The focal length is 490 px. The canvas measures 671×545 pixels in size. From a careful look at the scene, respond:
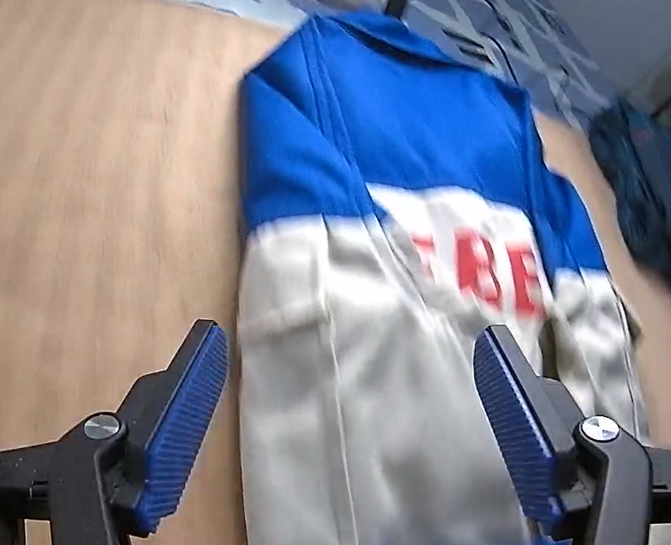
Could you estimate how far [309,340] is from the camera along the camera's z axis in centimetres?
18.2

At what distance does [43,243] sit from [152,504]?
15.7 centimetres

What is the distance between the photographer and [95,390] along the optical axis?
169 mm

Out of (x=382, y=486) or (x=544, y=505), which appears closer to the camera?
(x=544, y=505)

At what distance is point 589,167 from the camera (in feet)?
1.67

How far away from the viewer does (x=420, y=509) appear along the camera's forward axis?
0.17 meters

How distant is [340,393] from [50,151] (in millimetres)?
176

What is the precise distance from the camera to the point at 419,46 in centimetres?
37.5

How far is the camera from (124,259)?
0.660 ft

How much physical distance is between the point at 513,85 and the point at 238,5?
25.7 centimetres

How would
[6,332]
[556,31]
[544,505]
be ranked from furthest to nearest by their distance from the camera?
[556,31]
[6,332]
[544,505]

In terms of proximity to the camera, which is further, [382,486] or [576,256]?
[576,256]

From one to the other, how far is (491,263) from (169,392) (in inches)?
9.33

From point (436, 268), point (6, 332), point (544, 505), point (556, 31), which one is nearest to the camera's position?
point (544, 505)

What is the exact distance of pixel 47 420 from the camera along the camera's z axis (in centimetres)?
15.4

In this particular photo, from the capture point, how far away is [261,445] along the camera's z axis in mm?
165

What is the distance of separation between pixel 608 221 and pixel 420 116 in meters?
0.27

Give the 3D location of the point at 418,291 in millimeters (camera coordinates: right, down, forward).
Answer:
(36, 8, 211)

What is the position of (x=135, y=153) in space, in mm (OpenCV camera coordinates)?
(-103, -58, 229)

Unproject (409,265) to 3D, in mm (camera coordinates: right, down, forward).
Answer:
(33, -3, 215)

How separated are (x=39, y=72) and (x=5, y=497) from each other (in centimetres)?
24.4

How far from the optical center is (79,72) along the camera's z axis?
0.772 feet

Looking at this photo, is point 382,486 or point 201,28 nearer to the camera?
point 382,486
